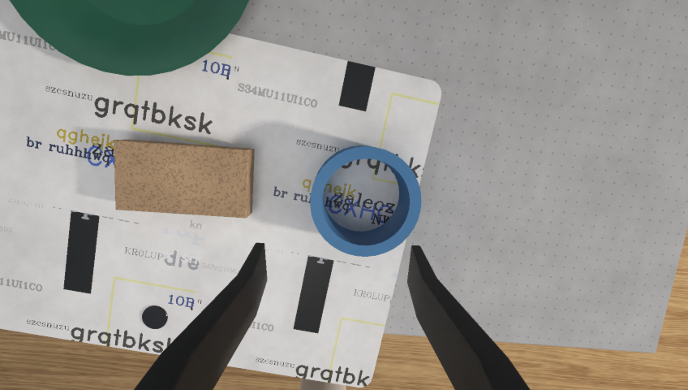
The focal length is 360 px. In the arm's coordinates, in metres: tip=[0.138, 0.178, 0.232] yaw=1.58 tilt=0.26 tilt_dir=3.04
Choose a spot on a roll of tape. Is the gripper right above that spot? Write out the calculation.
Roll of tape: pixel (378, 235)
Going straight down, the gripper lands at: (333, 197)
Error right in the image: about 0.042 m
Error up in the image: about -0.030 m
Image right, in the arm's axes = (cos(yaw), sin(yaw)) = (cos(1.58), sin(1.58)) = (-0.009, 1.000)
Image up, in the arm's axes = (-sin(yaw), cos(yaw)) = (-1.000, -0.009)
Move = error right * image right + error up * image up = 0.042 * (-0.009, 1.000) + (-0.030) * (-1.000, -0.009) = (0.030, 0.042) m
Goal = tip + move = (0.138, 0.178) + (0.030, 0.042) = (0.168, 0.220) m
Distance to move = sqrt(0.030^2 + 0.042^2) = 0.052 m
Lined up (within 0.02 m)? 0.052 >= 0.02, so no
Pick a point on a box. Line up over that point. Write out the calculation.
Box: pixel (183, 178)
Going straight down, the gripper lands at: (333, 197)
Error right in the image: about -0.135 m
Error up in the image: about 0.020 m
Image right, in the arm's axes = (cos(yaw), sin(yaw)) = (cos(1.58), sin(1.58)) = (-0.009, 1.000)
Image up, in the arm's axes = (-sin(yaw), cos(yaw)) = (-1.000, -0.009)
Move = error right * image right + error up * image up = -0.135 * (-0.009, 1.000) + 0.020 * (-1.000, -0.009) = (-0.019, -0.135) m
Goal = tip + move = (0.138, 0.178) + (-0.019, -0.135) = (0.119, 0.043) m
Distance to move = sqrt((-0.019)^2 + (-0.135)^2) = 0.136 m
Lined up to begin with (within 0.02 m)? 0.136 >= 0.02, so no
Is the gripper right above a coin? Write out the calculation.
Coin: pixel (154, 317)
Going straight down, the gripper lands at: (333, 197)
Error right in the image: about -0.181 m
Error up in the image: about -0.125 m
Image right, in the arm's axes = (cos(yaw), sin(yaw)) = (cos(1.58), sin(1.58)) = (-0.009, 1.000)
Image up, in the arm's axes = (-sin(yaw), cos(yaw)) = (-1.000, -0.009)
Move = error right * image right + error up * image up = -0.181 * (-0.009, 1.000) + (-0.125) * (-1.000, -0.009) = (0.127, -0.180) m
Goal = tip + move = (0.138, 0.178) + (0.127, -0.180) = (0.265, -0.002) m
Distance to move = sqrt(0.127^2 + (-0.180)^2) = 0.220 m
Lined up (within 0.02 m)? 0.220 >= 0.02, so no
